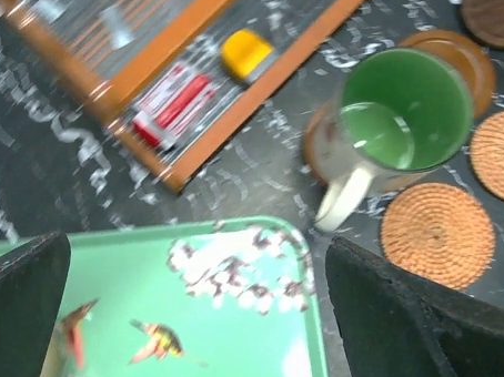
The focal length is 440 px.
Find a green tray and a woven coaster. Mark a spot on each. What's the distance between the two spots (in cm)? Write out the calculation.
Green tray: at (241, 365), depth ≈ 40.9 cm
Woven coaster: at (437, 236), depth ≈ 42.1 cm
Difference in the image plane ≈ 22.7 cm
Depth difference = 42.1 − 40.9 = 1.2 cm
Distance = √(difference in the image plane² + depth difference²) = √(22.7² + 1.2²) = 22.7 cm
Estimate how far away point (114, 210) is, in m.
0.449
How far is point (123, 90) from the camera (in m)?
0.300
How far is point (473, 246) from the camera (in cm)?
41.7
